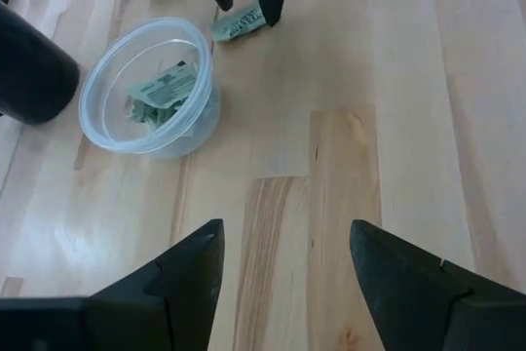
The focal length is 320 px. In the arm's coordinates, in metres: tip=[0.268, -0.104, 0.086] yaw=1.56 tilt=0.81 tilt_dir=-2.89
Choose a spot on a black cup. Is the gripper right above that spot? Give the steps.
Black cup: at (11, 69)
Spot straight below the gripper: (316, 269)
Offset right in the picture ≈ -0.246 m
Offset up in the picture ≈ 0.170 m
Picture right, in the arm's axes = (cos(yaw), sin(yaw)) = (cos(1.56), sin(1.56)) = (0.011, 1.000)
Picture up, in the arm's axes = (-sin(yaw), cos(yaw)) = (-1.000, 0.011)
Move = offset right · picture right + offset up · picture up = -0.246 · (0.011, 1.000) + 0.170 · (-1.000, 0.011) = (-0.173, -0.244) m
Target = tip + move = (0.268, -0.104) + (-0.173, -0.244) = (0.095, -0.348) m
Distance to move = √((-0.173)² + (-0.244)²) = 0.299 m
Lined up (within 0.02 m)? 0.299 ≥ 0.02, so no
